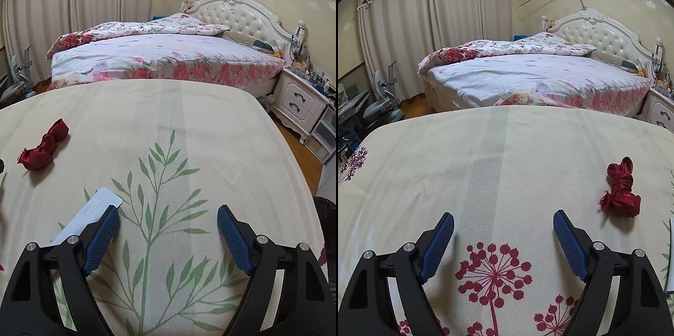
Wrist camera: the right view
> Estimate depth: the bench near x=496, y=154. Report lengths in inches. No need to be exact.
7in
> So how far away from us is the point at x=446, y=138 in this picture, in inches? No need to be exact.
8in
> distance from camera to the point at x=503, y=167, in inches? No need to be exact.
7in
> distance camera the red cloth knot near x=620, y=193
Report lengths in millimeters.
119mm
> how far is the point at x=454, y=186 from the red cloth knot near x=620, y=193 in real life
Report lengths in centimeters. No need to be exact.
16cm
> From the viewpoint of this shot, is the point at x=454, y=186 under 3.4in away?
no
